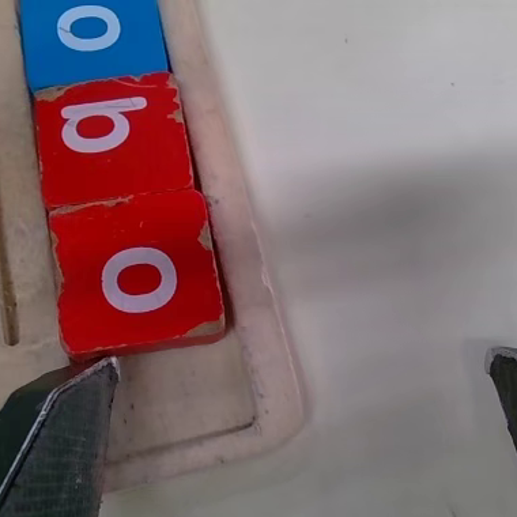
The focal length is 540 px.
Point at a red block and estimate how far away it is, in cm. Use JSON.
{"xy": [110, 135], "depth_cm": 11.5}
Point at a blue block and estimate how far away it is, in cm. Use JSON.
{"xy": [91, 40], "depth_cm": 12.3}
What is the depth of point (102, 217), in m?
0.11
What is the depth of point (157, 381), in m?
0.11
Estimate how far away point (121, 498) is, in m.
0.10
